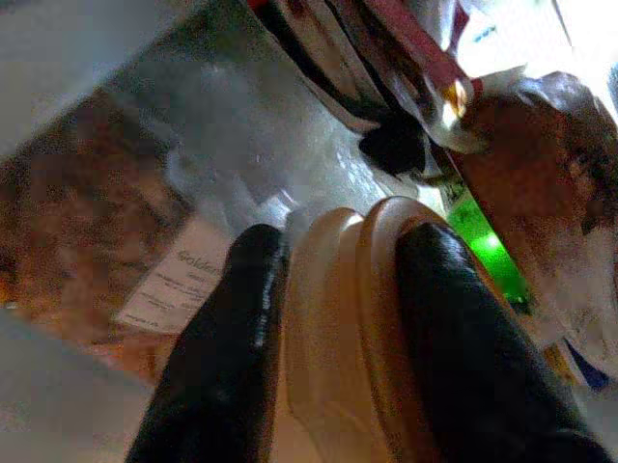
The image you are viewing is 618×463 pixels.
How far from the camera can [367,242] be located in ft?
0.29

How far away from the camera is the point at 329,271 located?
3.55 inches

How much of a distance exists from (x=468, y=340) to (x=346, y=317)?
0.03 metres

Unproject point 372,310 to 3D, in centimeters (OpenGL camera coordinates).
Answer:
(1.1, -1.6, -7.6)

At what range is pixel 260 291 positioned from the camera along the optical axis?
0.07 m

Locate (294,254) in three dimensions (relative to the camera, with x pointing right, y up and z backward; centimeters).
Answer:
(-0.6, -0.6, -10.1)

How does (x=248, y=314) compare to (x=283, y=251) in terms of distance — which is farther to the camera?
(x=283, y=251)

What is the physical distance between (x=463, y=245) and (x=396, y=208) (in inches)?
0.89

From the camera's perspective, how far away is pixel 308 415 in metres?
0.07

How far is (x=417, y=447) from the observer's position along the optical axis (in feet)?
0.21

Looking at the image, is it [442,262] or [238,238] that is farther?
[238,238]

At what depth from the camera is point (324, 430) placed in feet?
0.24

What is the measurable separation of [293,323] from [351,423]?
24 mm

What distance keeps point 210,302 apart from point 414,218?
5.9cm

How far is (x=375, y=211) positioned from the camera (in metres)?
0.10

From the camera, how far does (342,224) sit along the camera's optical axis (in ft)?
0.34

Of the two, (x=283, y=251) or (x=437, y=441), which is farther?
(x=283, y=251)

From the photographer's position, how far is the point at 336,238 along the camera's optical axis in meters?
0.10

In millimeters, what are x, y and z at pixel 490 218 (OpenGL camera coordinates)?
(119, 8, -269)
